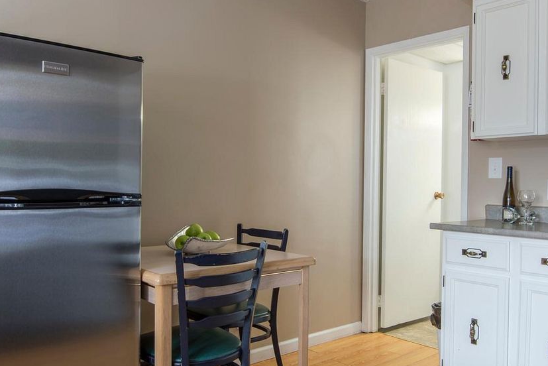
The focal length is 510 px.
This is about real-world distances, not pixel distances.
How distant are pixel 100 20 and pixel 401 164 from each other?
2490 mm

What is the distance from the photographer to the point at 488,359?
260 centimetres

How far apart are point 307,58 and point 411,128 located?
1.15 m

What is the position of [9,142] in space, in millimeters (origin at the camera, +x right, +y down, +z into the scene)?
(-860, -132, 1712)

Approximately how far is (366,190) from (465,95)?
1.09m

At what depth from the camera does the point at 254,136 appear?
10.9 feet

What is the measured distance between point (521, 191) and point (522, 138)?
317 mm

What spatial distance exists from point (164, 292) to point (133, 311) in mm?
161

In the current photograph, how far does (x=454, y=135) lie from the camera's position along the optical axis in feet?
15.4

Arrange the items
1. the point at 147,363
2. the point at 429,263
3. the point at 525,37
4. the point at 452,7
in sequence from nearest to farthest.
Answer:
the point at 147,363 < the point at 525,37 < the point at 452,7 < the point at 429,263

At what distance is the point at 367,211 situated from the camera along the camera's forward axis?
399 cm

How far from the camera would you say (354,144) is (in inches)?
157

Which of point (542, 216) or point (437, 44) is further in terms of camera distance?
point (437, 44)

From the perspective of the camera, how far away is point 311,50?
3.66 m

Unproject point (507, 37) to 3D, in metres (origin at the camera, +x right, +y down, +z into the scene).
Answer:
(1.32, -0.82, 2.86)

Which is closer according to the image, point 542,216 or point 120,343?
point 120,343

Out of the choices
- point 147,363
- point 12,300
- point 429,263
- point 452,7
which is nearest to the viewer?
point 12,300

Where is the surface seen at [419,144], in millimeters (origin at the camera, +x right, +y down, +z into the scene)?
(1229, -322, 4266)

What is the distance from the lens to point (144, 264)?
218cm

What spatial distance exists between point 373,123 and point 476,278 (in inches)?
65.2

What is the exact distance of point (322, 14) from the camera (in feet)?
12.3

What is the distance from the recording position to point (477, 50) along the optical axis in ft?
9.82

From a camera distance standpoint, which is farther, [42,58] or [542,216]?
[542,216]
